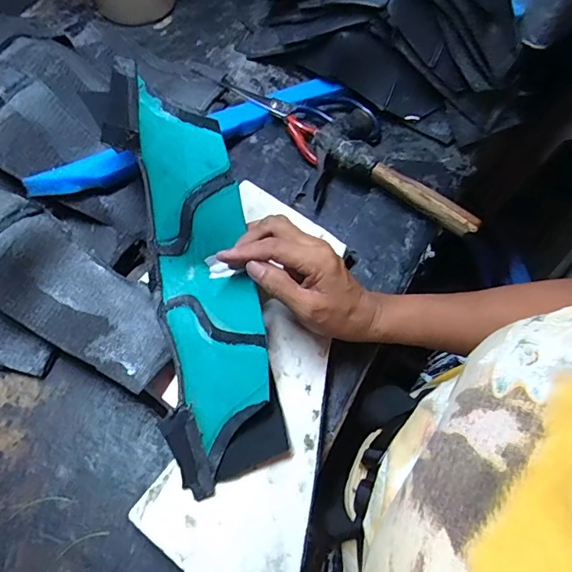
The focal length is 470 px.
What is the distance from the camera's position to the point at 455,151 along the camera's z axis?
21.32 inches

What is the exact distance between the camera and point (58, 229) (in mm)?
406

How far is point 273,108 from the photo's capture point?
543 mm

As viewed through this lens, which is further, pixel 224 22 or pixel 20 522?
pixel 224 22

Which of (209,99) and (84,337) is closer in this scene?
(84,337)

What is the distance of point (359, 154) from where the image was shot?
1.595 feet

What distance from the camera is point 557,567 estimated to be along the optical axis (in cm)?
18.7

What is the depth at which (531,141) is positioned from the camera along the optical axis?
940 mm

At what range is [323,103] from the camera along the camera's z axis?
21.87 inches

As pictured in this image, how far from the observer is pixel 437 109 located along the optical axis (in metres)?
0.528

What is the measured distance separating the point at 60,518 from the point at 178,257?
0.738 feet

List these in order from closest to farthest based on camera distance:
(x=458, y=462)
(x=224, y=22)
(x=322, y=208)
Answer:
(x=458, y=462)
(x=322, y=208)
(x=224, y=22)

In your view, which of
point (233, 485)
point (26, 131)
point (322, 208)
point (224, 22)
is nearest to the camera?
point (233, 485)

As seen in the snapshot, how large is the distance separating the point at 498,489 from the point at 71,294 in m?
0.347

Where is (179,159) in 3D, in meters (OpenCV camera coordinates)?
(-0.085, -0.101, 0.370)

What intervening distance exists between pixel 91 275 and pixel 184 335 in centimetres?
10.5

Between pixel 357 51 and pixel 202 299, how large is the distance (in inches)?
13.33

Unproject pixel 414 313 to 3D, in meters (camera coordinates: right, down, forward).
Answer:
(0.108, 0.023, 0.391)

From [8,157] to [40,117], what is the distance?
48 mm

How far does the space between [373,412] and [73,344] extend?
263 mm

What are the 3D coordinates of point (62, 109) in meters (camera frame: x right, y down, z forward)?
(-0.216, -0.170, 0.449)

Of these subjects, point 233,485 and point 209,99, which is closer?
point 233,485

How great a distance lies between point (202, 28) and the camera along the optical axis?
0.637 metres
